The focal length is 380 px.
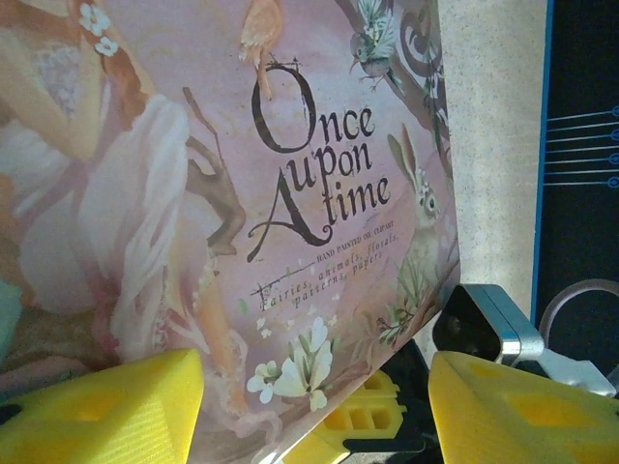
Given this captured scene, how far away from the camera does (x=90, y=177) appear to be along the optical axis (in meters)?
0.081

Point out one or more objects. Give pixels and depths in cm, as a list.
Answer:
- pink tin (193, 193): 9.9 cm

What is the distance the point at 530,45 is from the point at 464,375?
627 mm

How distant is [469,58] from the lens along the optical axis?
1.318ft

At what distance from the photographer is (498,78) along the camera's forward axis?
0.464 meters

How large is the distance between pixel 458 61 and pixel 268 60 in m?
0.342

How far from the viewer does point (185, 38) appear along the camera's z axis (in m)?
0.095

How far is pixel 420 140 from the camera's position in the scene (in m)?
0.174

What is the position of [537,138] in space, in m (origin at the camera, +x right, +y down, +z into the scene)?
(0.358, -0.146, 0.586)

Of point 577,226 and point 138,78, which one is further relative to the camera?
point 577,226

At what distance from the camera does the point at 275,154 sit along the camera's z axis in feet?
0.387

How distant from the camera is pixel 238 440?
11.2 cm

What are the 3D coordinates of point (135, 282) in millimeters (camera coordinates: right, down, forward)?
(-42, 12, 90)

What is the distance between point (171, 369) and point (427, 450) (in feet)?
0.494

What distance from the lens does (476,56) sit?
1.355ft

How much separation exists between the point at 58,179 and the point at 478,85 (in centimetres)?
44.9

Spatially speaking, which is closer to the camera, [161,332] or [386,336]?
[161,332]

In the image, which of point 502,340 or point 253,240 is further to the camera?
point 502,340
